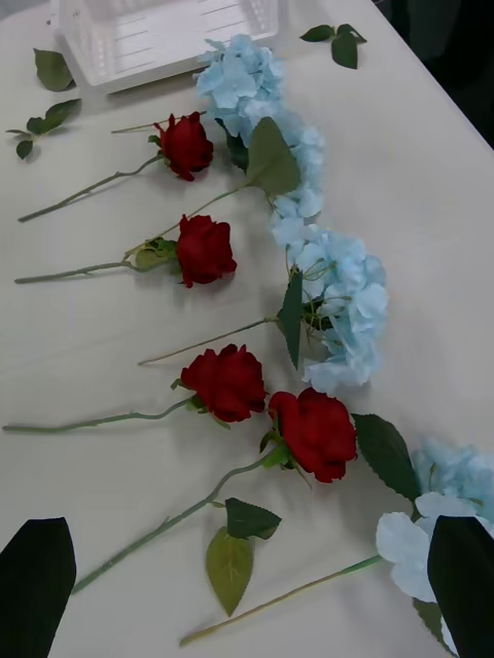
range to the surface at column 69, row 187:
62.5cm
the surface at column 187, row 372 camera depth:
40.3cm
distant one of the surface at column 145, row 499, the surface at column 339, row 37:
the surface at column 339, row 37
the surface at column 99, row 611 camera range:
37.1cm
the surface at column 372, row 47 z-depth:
66.6cm
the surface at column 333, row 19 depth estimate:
71.6cm
